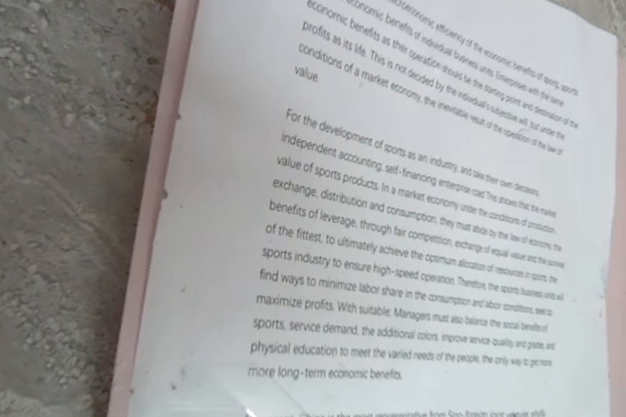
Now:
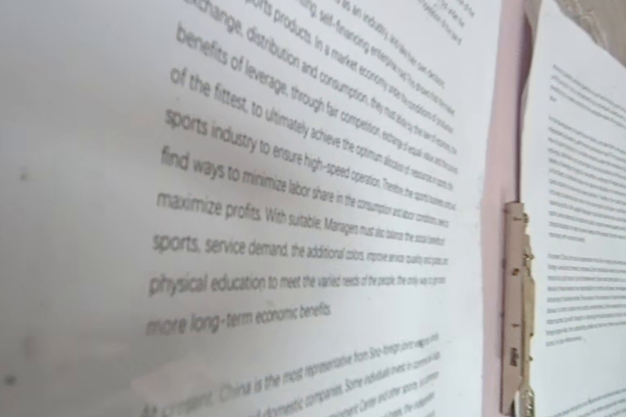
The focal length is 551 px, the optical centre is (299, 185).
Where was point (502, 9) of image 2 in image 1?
[622, 111]
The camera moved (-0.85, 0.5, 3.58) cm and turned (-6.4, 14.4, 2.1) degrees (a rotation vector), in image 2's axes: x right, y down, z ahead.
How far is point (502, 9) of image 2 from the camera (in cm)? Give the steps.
In image 1: (622, 111)
Lens distortion: small, but non-square pixels can throw off triangulation
Depth ≈ 27.2 cm
